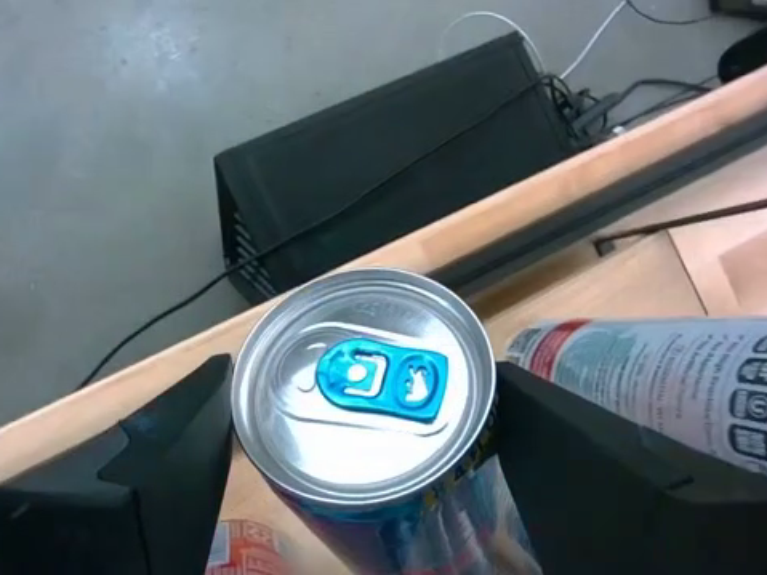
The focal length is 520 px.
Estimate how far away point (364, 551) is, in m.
0.10
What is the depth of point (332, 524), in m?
0.09
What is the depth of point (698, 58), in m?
1.26
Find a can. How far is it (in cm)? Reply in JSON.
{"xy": [365, 375], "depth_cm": 9.5}
